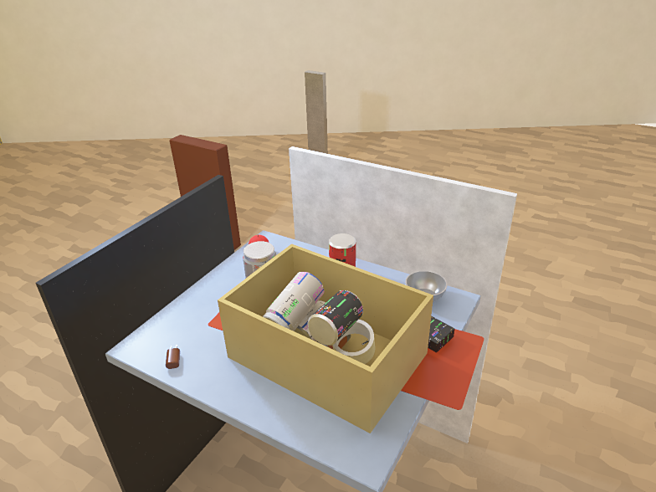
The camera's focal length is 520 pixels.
Measured in 3D, the distance from the jar at pixel column 295, row 300 to the plug at pixel column 172, row 358 is 31 cm.
Between point column 39, row 344 and the can at pixel column 335, row 317, the one that comes first in depth is the can at pixel column 335, row 317.
In camera coordinates, the jar at pixel column 295, row 300 has a depth of 113 cm.
